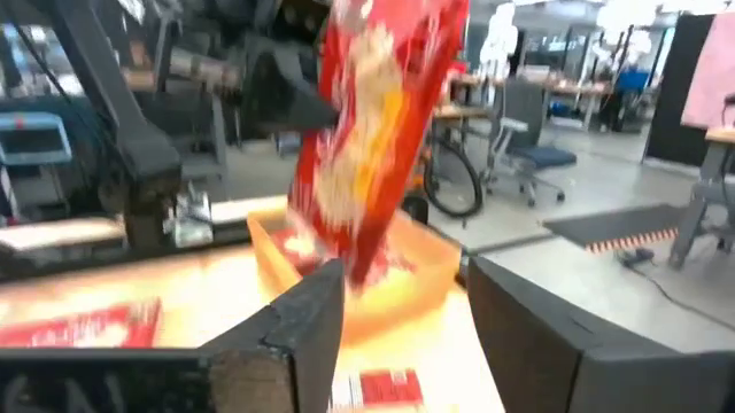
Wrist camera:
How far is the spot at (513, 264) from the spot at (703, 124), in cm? approx 355.8 cm
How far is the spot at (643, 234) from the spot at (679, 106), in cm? approx 258.9 cm
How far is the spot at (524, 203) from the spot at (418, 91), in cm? approx 325.7 cm
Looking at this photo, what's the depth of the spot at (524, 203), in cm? It's roughly 315.9 cm from the lens.
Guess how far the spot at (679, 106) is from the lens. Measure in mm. That's 4153 mm.
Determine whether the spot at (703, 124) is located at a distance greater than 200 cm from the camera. Yes
